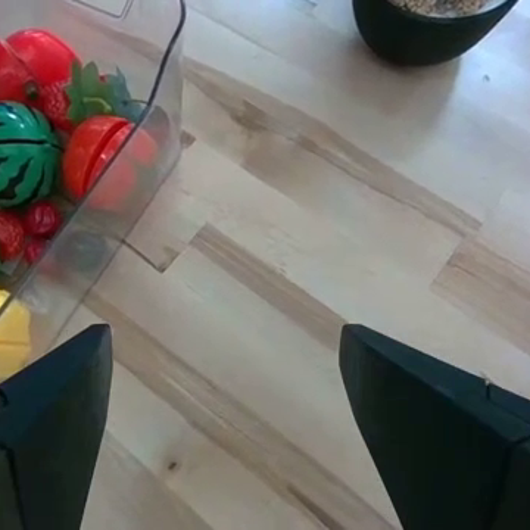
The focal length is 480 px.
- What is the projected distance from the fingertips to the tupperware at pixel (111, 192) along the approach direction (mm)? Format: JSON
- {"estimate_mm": 149}
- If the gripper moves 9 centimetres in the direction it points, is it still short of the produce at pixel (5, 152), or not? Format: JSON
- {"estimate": true}
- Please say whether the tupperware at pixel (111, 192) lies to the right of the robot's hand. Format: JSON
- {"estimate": false}
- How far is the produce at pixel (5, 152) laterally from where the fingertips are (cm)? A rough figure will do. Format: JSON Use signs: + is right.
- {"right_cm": -12}
